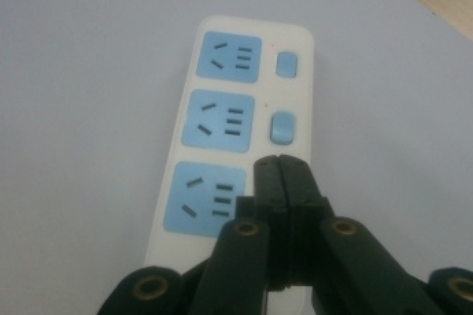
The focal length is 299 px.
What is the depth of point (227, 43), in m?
0.177
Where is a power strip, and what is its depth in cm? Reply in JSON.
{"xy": [227, 85], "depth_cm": 16.5}
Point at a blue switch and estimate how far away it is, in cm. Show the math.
Pixel: (280, 129)
Edge pixels: (272, 127), (294, 127)
Size in pixels = 294 - 272 = 22 px
Actual size ≈ 1.2 cm
Distance from the camera = focal length · actual size / size in pixels = 299 · 1.2 / 22 = 16.3 cm
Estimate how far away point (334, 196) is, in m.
0.176
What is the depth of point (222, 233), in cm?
7.2
